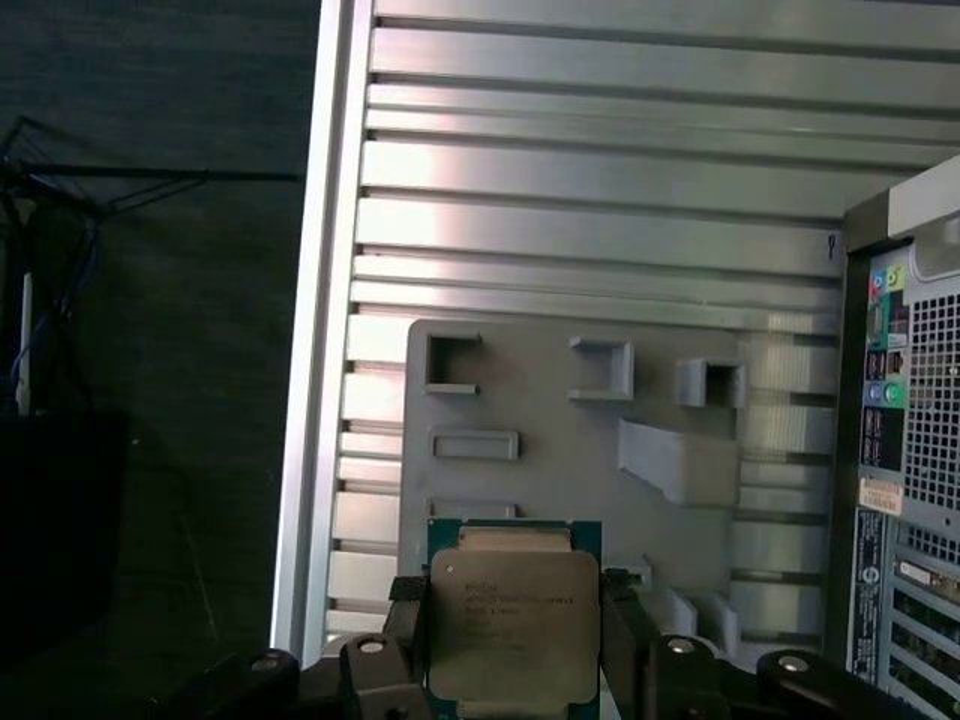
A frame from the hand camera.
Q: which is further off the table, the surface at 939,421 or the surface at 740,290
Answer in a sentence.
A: The surface at 939,421 is higher.
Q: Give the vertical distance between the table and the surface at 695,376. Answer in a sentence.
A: Its height is 0.040 meters.
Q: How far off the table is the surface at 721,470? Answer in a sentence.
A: Its height is 0.147 meters.
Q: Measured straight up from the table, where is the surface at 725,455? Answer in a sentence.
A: Its height is 0.147 meters.
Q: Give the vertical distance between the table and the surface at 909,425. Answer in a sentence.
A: Its height is 0.060 meters.
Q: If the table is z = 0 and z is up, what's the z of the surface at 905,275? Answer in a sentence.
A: Its height is 0.052 meters.
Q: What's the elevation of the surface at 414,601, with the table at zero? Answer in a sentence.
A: Its height is 0.260 meters.
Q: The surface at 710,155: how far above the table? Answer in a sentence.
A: Its height is 0.000 meters.
